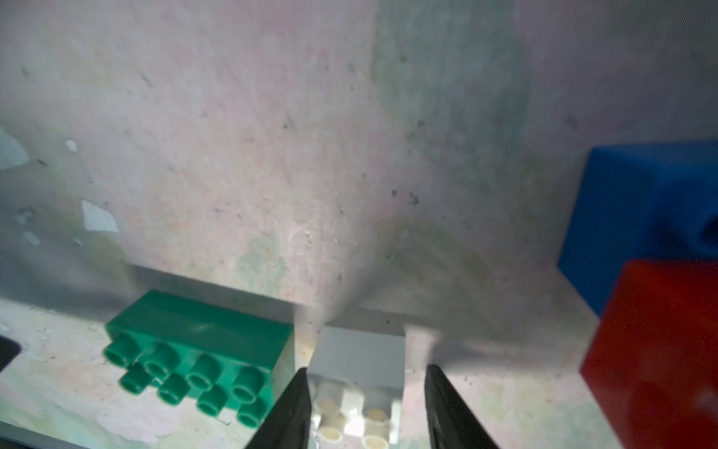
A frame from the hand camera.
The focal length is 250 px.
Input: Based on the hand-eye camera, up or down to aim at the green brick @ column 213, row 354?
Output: up
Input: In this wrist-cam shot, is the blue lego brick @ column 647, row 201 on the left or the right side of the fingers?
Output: right
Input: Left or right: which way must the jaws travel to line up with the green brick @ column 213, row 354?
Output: left
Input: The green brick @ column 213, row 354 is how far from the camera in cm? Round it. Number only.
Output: 9
